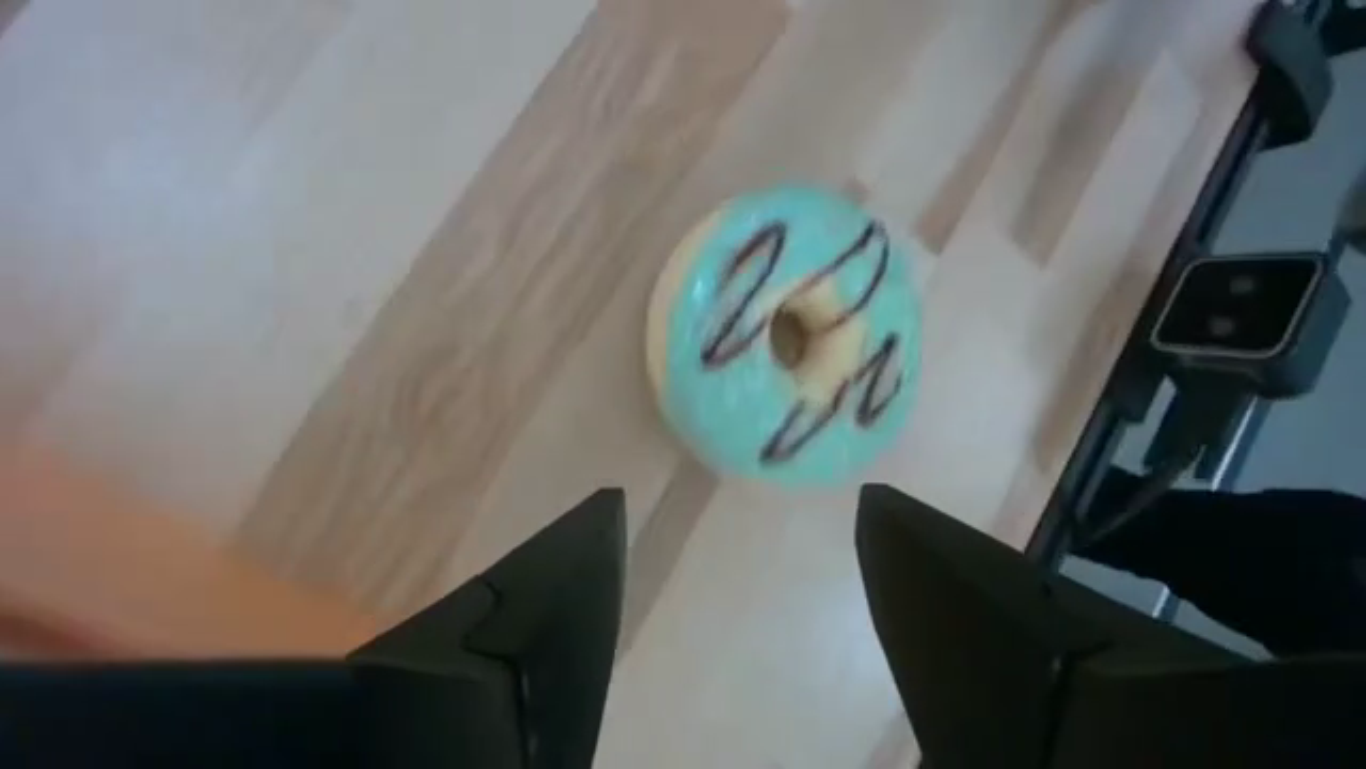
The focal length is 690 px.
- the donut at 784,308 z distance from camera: 7 inches.
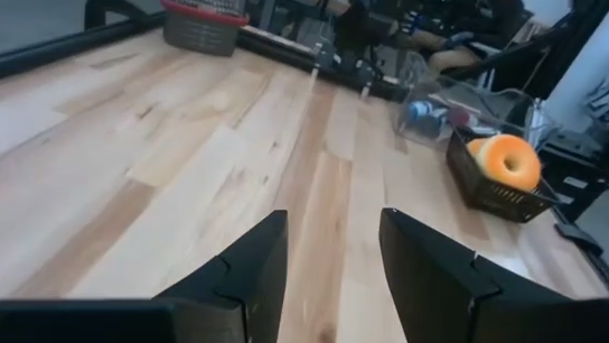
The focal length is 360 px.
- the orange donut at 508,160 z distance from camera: 18 inches.
